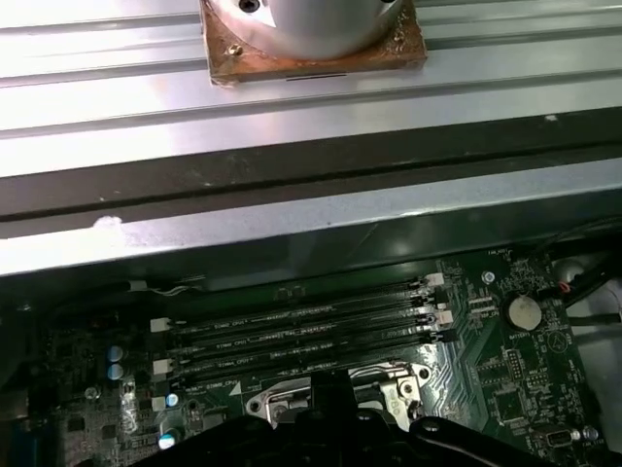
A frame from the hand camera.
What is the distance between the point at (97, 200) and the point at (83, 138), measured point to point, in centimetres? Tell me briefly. Just about 21.9 centimeters.
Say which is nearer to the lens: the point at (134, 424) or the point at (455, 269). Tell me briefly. The point at (134, 424), it seems.
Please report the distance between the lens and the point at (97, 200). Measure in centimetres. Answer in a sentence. That's 7.1 centimeters.
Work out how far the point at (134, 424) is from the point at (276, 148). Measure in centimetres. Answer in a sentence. The distance is about 18.6 centimeters.
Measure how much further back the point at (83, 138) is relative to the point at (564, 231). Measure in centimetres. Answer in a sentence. The point at (83, 138) sits 3.6 centimeters further back.
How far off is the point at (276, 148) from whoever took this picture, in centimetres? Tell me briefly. About 7.6 centimeters from the camera.
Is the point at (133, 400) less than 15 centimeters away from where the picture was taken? nope
